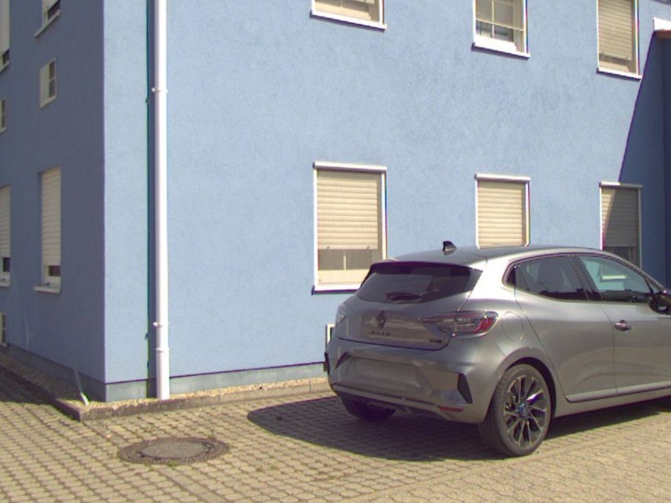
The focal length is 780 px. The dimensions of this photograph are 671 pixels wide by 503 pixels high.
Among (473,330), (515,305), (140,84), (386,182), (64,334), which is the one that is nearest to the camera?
(473,330)

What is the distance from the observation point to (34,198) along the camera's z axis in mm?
8696

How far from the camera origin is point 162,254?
6904mm

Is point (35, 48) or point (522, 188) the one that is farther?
point (522, 188)

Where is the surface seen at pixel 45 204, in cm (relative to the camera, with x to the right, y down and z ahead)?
(-329, -52, 861)

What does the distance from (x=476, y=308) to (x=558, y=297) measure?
32.8 inches

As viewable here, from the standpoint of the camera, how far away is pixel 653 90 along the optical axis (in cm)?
1148

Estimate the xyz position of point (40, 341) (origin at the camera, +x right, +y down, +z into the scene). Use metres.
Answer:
(-3.33, 0.97, 8.56)

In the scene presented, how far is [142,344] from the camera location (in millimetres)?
6916

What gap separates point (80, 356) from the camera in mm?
7355

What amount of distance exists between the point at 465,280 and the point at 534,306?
0.57 metres

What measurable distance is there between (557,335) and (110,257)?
3771 mm

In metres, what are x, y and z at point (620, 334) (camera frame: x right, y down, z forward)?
(2.19, 0.61, 6.14)

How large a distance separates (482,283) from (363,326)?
38.1 inches

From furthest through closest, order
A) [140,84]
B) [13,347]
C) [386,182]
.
[13,347] → [386,182] → [140,84]

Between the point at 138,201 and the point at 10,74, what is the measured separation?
406 cm

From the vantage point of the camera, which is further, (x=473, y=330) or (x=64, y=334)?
(x=64, y=334)

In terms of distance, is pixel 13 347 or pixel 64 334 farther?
pixel 13 347

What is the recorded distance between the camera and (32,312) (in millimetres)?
8844

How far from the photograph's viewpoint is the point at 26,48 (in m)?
9.00

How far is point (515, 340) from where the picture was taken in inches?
211

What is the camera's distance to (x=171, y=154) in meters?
7.08

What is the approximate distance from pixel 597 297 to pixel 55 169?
5.59 m
